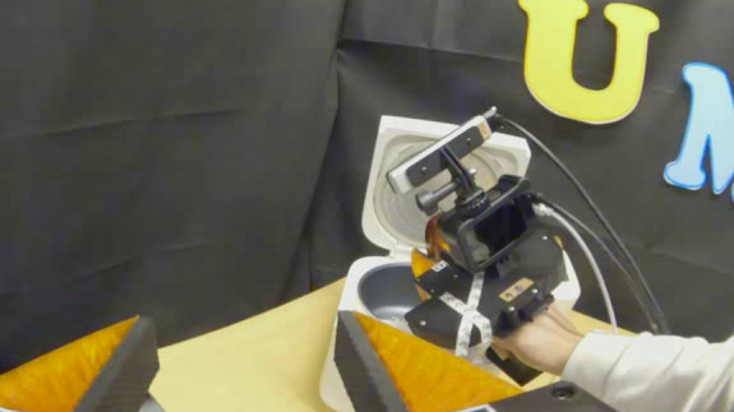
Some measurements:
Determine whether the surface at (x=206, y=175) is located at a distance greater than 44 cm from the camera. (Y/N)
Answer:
Y
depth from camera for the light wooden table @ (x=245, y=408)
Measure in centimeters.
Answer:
53.2
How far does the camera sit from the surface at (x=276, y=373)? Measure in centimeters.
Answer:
61.6
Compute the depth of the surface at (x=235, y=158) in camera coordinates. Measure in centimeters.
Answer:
98.6
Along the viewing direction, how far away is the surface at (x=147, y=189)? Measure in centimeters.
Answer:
81.0
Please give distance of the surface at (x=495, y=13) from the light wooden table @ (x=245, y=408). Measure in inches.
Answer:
44.3
